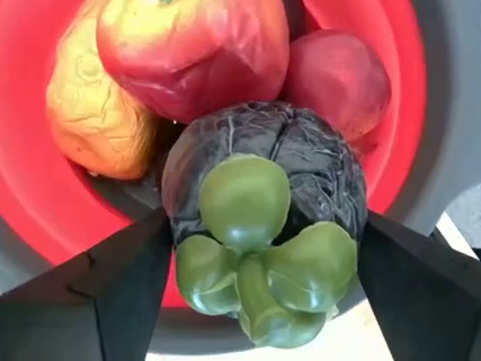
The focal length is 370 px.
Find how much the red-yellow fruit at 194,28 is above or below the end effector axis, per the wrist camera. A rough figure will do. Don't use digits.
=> up five centimetres
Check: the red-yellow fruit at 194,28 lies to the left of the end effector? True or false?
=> true
